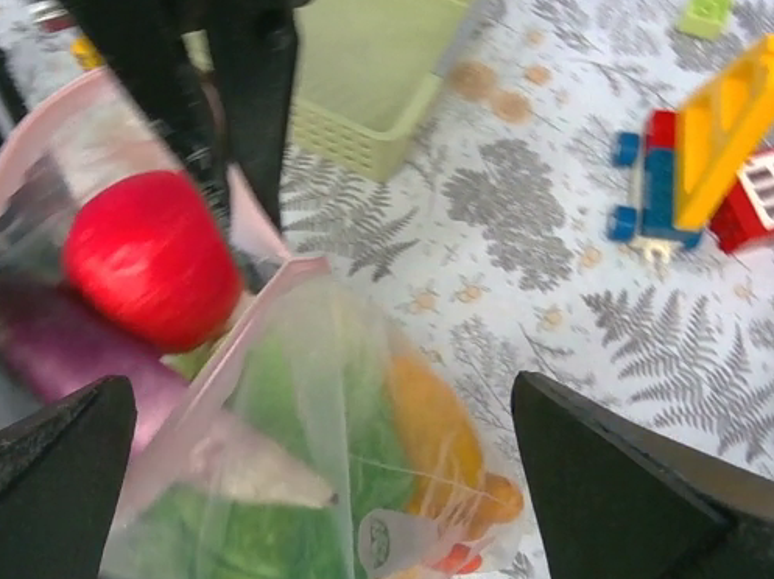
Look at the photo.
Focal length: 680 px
Determine whether the gripper is lined up with the red food near x=147, y=259 to a tolerance of 50 millimeters.
=> no
Distance the end effector must still advance to come level with the red food near x=147, y=259 (millimeters)?
=> 92 millimeters
